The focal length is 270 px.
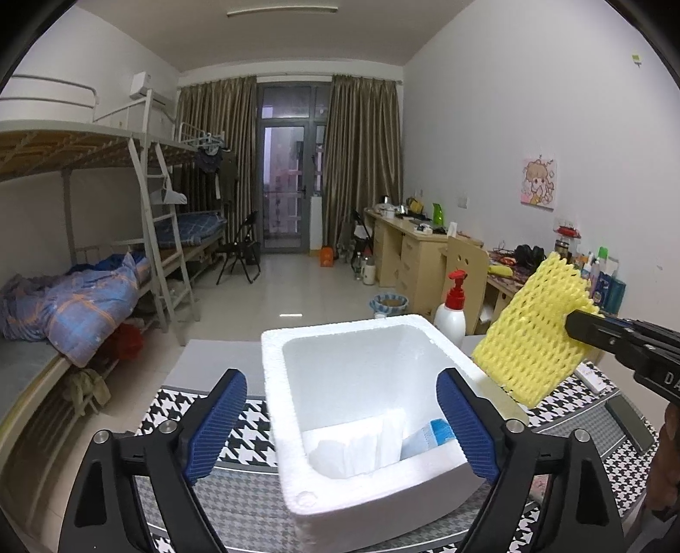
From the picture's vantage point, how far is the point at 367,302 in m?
2.44

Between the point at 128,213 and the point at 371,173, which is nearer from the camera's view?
the point at 128,213

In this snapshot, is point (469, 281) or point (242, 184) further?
point (242, 184)

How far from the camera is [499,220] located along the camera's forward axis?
64.51 inches

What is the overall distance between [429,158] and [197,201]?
123.61 inches

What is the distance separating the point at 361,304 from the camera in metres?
2.39

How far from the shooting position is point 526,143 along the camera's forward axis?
125.0 cm

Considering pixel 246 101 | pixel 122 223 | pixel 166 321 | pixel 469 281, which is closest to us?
pixel 469 281

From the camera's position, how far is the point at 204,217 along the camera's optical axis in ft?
10.24

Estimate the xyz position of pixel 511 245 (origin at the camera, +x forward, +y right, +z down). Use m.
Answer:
(1.523, 1.156, -0.233)

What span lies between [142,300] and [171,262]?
1.496 feet

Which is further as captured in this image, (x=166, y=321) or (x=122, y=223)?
(x=122, y=223)

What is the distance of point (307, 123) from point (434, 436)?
4.04 m

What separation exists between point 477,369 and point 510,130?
76.54 inches

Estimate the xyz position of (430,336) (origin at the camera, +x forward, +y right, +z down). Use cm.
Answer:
(24.8, 8.9, 5.8)

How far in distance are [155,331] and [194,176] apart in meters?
2.49

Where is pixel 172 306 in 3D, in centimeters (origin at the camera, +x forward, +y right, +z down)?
(152.7, -112.1, 18.1)

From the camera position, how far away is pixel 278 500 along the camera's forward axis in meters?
0.20

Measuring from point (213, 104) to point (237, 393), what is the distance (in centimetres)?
420.0

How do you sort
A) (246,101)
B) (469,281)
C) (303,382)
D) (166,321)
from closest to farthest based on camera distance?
(303,382)
(469,281)
(166,321)
(246,101)

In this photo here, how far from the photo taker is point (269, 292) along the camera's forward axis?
2.57m

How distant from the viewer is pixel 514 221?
58.28 inches

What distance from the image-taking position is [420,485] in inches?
4.12
